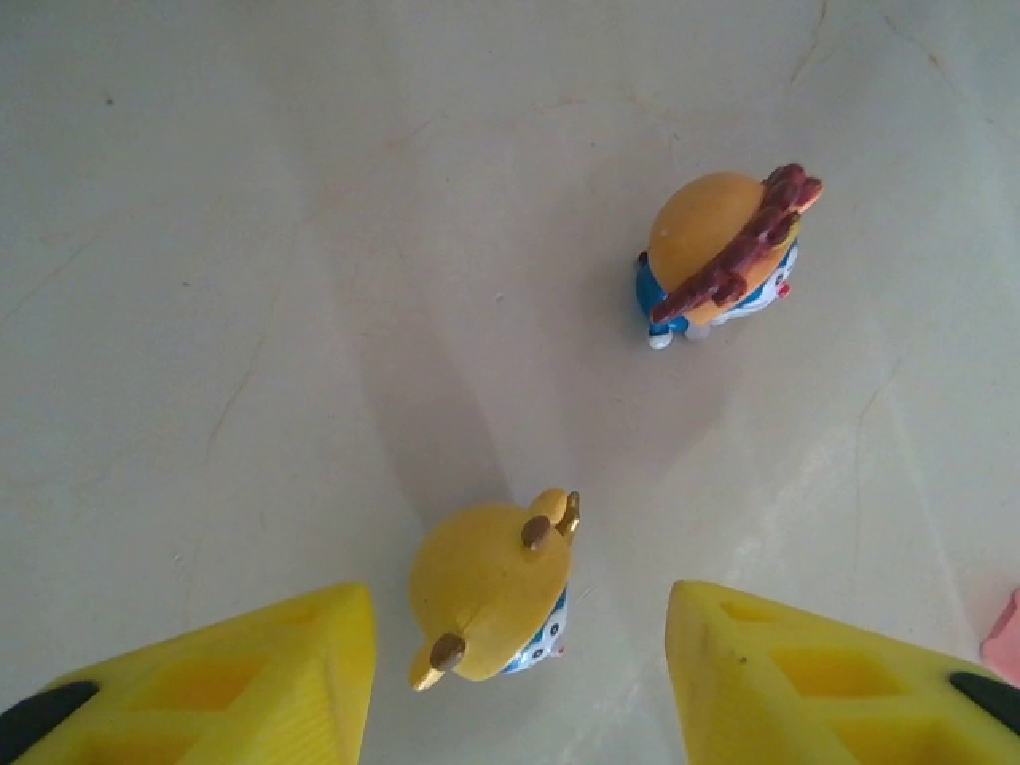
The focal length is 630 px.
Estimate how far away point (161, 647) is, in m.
0.071
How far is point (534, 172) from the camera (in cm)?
14.9
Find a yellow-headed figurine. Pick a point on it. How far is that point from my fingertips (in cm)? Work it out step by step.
Where the fingertips would meet: pixel (521, 614), depth: about 9.4 cm
Yellow-headed figurine: pixel (490, 572), depth: about 9.9 cm
Forward = object depth - fingertip depth = 9.9 - 9.4 = 0.5 cm
Right of the fingertips: about -0.5 cm
Down from the fingertips: about -0.5 cm
Straight-line distance = sqrt(forward^2 + right^2 + down^2) = sqrt(0.5^2 + (-0.5)^2 + (-0.5)^2) = 0.9 cm
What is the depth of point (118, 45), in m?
0.137
